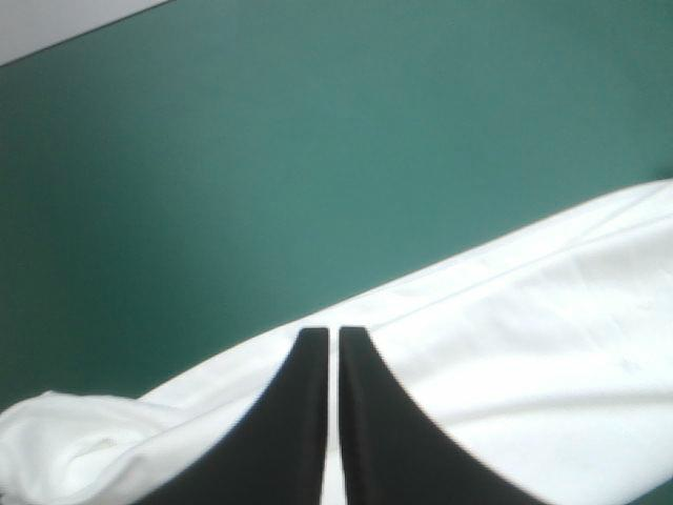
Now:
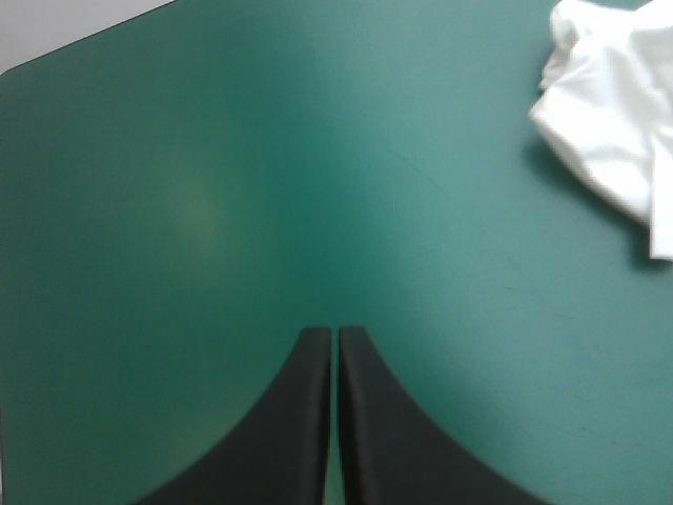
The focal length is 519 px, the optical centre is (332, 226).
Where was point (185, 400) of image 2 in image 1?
out of view
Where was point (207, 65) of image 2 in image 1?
out of view
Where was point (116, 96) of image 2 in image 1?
out of view
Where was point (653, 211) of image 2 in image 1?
hidden
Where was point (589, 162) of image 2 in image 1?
hidden
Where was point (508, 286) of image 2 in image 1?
out of view
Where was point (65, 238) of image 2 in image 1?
out of view
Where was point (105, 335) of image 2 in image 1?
out of view
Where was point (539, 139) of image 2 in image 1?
hidden
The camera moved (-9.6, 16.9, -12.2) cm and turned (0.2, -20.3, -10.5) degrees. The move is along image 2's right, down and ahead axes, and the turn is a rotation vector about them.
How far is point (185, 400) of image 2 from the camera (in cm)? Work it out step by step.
Match in image 1: out of view, so can't triangulate
Depth ≈ 43.4 cm
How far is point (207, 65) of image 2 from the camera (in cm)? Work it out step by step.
Match in image 1: out of view, so can't triangulate
Depth ≈ 53.0 cm
